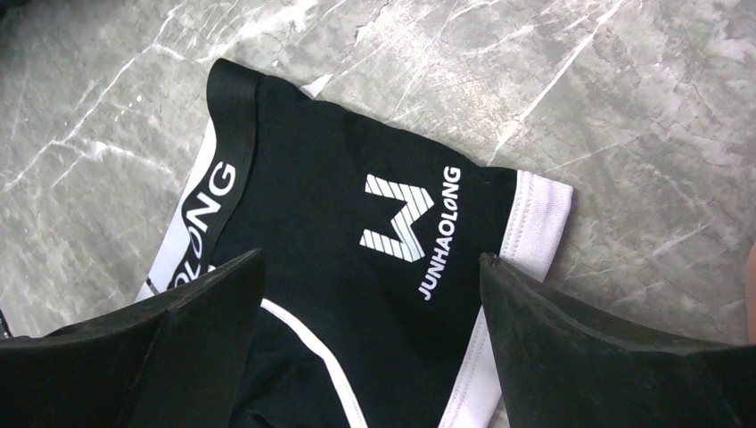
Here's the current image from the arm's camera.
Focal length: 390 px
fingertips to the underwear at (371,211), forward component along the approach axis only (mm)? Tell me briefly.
Around 26 millimeters forward.
